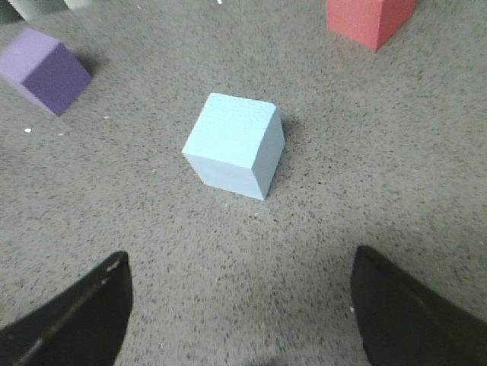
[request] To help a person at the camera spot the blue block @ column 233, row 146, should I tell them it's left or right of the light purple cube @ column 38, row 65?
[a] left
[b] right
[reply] b
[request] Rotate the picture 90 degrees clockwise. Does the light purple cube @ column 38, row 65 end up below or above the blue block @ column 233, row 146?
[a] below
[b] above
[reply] b
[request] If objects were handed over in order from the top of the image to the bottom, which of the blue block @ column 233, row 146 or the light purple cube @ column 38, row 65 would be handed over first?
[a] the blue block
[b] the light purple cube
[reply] b
